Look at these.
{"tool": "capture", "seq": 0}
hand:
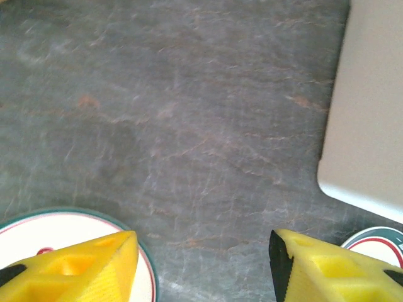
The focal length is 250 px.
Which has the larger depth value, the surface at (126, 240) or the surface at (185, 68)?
The surface at (185, 68) is the farther one.
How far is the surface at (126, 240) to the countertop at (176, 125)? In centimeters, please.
~18.1 centimetres
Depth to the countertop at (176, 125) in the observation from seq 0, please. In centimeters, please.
Estimated at 25.8 centimetres.
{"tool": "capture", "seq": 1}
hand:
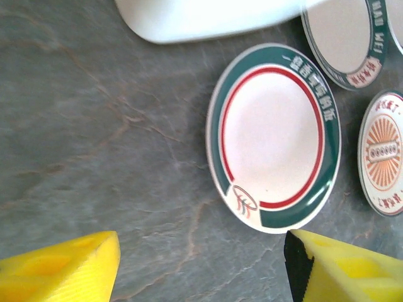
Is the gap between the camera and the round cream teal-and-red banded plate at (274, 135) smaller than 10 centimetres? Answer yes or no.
no
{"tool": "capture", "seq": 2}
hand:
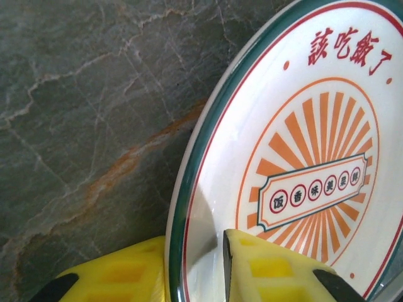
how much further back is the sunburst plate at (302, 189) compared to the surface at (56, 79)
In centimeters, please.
The sunburst plate at (302, 189) sits 5.7 centimetres further back.
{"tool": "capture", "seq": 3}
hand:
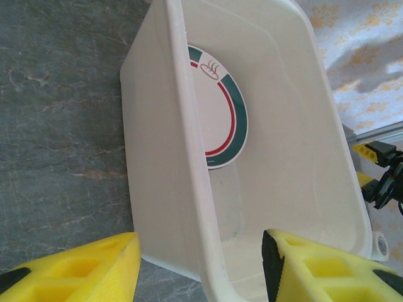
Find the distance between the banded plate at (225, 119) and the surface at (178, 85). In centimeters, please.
21.4 centimetres or so.
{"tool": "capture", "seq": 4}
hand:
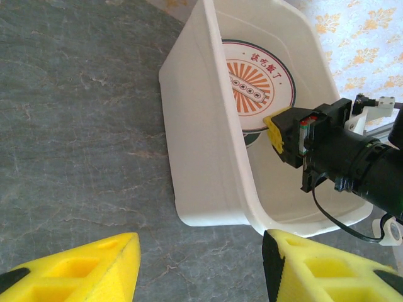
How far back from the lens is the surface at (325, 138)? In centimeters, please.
Maybe 26.1 centimetres.
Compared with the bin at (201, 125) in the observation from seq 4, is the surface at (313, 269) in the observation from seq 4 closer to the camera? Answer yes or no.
yes
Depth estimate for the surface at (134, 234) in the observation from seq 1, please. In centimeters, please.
Estimated at 18.5 centimetres.
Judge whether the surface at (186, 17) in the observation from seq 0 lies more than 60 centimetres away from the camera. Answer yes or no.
no
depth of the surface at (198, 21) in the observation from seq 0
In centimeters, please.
About 25.7 centimetres.
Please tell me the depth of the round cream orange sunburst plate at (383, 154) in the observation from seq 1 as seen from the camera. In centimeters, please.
About 35.8 centimetres from the camera.
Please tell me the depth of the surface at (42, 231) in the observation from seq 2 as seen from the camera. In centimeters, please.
Estimated at 6.8 centimetres.
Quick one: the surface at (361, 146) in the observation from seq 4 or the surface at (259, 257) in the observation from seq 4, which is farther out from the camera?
The surface at (259, 257) in the observation from seq 4 is further.
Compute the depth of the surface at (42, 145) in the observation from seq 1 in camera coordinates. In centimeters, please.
Around 15.7 centimetres.
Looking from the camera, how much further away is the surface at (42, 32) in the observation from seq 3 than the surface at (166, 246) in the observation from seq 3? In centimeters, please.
Looks like 8.0 centimetres.
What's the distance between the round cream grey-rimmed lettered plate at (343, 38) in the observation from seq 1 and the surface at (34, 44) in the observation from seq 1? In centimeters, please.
Best guess: 33.6 centimetres.
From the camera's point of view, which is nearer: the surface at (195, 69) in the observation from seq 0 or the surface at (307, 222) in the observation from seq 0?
The surface at (195, 69) in the observation from seq 0 is closest.
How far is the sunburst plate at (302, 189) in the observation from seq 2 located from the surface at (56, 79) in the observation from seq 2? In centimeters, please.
Straight line: 11.0 centimetres.
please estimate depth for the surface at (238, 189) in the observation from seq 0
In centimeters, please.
It's about 28.2 centimetres away.
